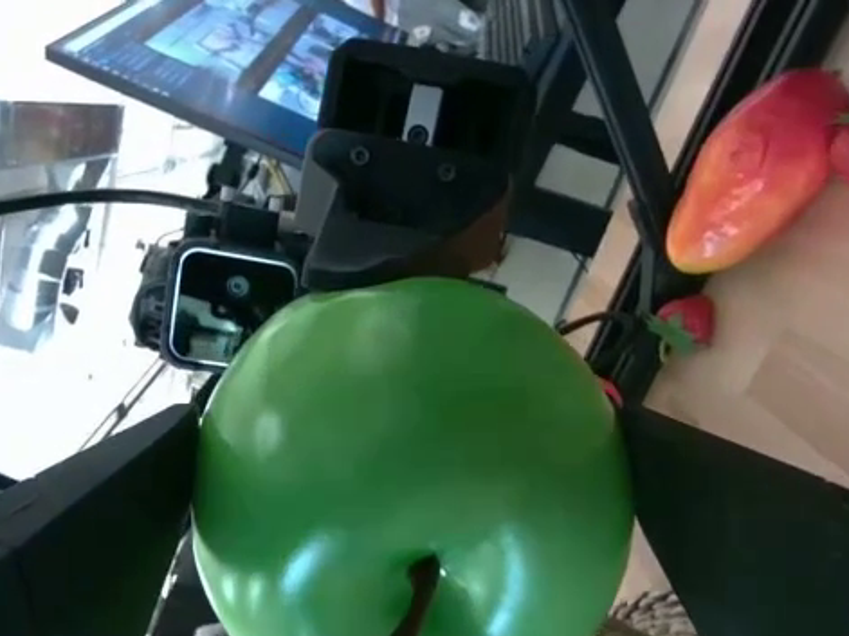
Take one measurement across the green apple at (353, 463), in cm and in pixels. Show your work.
True size ≈ 7.0 cm
Edges: (199, 463), (626, 463)
Size in the image = 626 − 199 = 427 px
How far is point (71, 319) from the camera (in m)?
4.251
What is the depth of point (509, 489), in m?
0.085
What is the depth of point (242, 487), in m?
0.089
